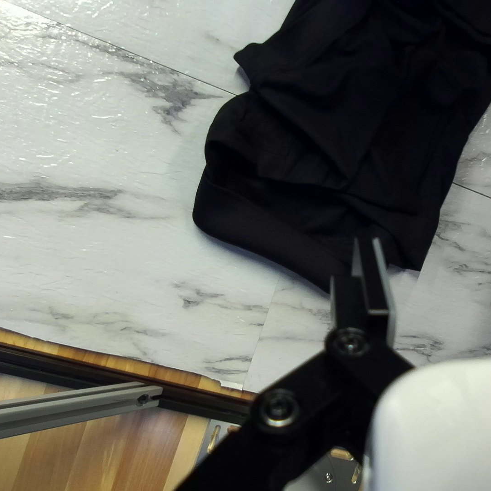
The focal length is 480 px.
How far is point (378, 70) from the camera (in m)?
0.45
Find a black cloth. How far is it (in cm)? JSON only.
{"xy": [375, 74], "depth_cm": 45.4}
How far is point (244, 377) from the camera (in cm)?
48.9
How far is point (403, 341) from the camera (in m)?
0.53
